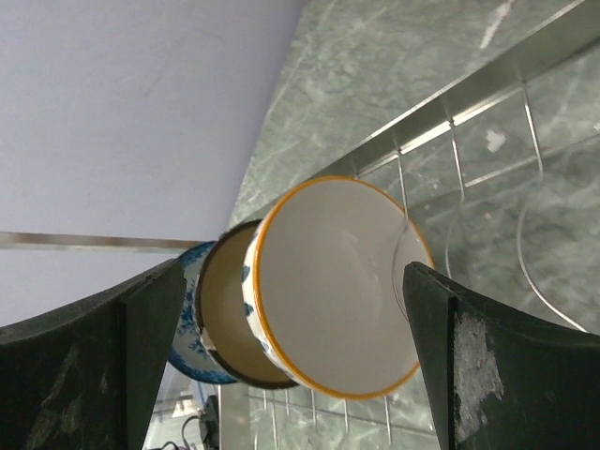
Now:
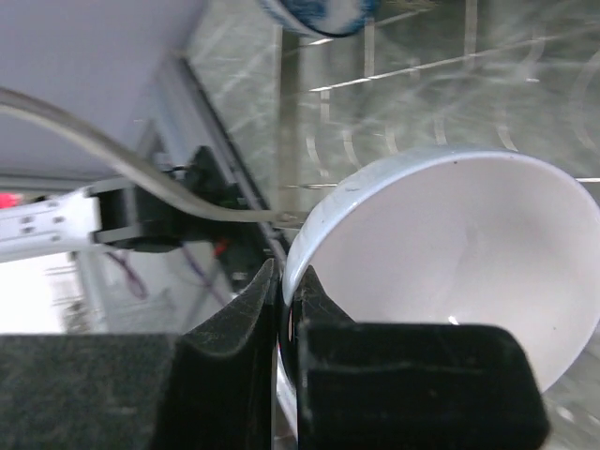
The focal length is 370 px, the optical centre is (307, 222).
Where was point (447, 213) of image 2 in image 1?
out of view
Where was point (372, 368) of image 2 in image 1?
on the gripper
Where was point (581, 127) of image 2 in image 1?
out of view
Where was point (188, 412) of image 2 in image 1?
on the gripper
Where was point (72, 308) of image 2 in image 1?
out of view
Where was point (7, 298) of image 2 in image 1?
out of view
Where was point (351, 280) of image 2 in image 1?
out of view
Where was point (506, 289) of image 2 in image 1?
out of view
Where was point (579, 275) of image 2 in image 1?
out of view
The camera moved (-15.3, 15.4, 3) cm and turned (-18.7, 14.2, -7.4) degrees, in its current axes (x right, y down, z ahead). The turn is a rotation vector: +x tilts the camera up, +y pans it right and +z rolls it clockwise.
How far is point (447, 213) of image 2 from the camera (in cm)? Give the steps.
Match in image 1: out of view, so can't triangulate
Depth by eye ≈ 14.8 cm
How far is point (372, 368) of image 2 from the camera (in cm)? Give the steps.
Match in image 1: it moves with the camera, so can't triangulate
Depth by eye ≈ 3.1 cm
